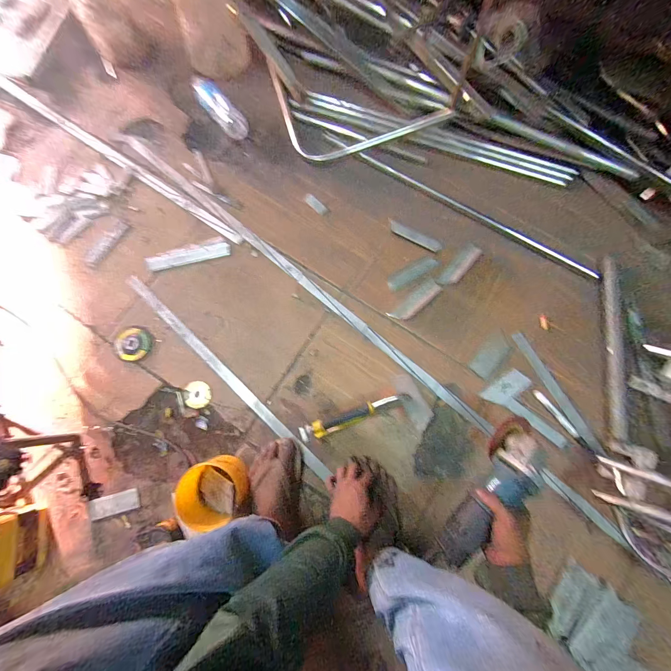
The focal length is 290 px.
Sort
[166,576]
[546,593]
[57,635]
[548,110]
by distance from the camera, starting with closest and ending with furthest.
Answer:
[57,635] < [166,576] < [546,593] < [548,110]

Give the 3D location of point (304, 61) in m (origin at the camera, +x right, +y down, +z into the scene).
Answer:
(-0.076, -0.681, 0.728)

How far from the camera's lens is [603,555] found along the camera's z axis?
0.56 meters

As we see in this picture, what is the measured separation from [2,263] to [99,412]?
0.43 m

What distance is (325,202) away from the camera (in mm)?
731

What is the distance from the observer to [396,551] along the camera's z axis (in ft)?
1.49

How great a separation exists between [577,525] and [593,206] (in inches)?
29.18

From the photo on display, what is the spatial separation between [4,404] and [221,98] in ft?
2.84

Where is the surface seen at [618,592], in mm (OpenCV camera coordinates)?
(524, 476, 544)

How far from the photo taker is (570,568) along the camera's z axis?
1.835 ft

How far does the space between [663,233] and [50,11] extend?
5.461 feet

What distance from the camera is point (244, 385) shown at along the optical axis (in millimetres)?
648

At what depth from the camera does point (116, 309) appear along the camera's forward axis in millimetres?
671

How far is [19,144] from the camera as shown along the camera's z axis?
736 mm

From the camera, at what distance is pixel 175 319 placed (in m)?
0.67

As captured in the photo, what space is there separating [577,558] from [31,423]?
1135 millimetres

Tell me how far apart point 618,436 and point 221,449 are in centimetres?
81.6

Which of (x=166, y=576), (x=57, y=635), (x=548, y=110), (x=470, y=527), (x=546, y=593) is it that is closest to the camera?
(x=57, y=635)

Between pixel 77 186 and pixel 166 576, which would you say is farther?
pixel 77 186

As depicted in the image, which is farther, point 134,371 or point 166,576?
point 134,371

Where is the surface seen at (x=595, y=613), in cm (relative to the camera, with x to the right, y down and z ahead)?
(48.0, 51.2, 54.0)

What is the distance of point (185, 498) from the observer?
540 mm

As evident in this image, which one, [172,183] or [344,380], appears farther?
[172,183]
